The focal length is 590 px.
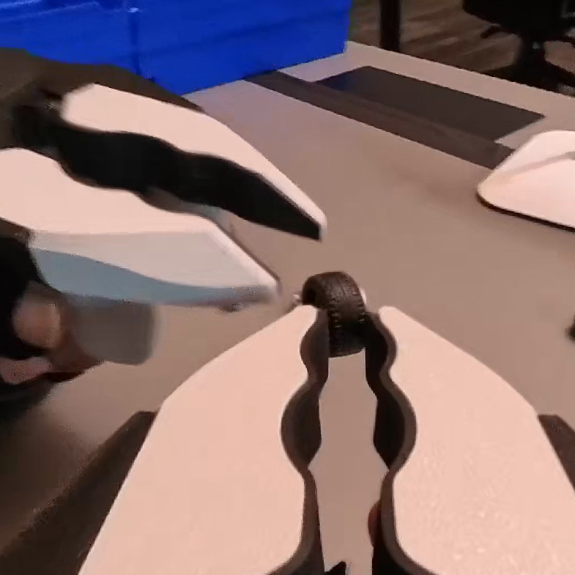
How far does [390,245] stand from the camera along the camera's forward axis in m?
0.41

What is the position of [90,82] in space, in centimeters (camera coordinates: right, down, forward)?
(-6.1, -6.3, 20.4)

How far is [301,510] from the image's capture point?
75mm

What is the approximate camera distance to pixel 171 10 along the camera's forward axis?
64.2 centimetres

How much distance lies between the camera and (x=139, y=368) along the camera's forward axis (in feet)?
1.06

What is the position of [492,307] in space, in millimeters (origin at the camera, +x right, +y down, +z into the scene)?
(122, 13, 338)

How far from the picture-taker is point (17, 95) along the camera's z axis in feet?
0.63

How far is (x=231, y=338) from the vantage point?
33.8cm

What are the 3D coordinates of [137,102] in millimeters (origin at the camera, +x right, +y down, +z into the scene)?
(-44, -55, 194)

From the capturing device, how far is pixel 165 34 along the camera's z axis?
2.131ft

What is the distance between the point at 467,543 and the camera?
68 mm

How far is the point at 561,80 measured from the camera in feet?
7.91
